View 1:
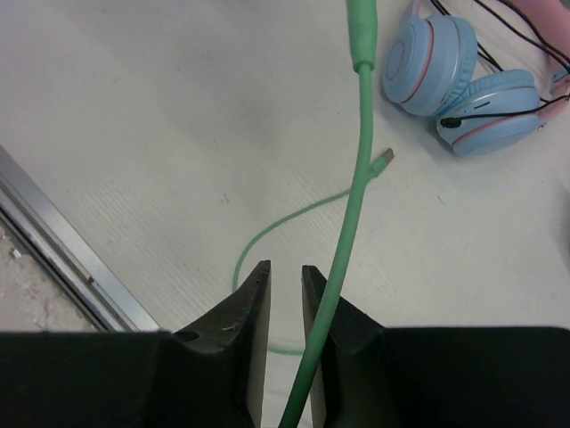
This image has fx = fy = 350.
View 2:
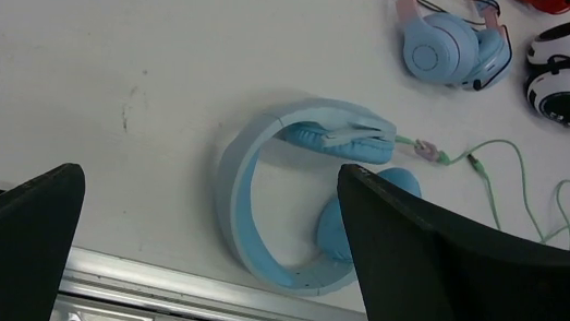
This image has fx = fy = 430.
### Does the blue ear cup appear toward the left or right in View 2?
right

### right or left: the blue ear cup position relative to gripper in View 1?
right

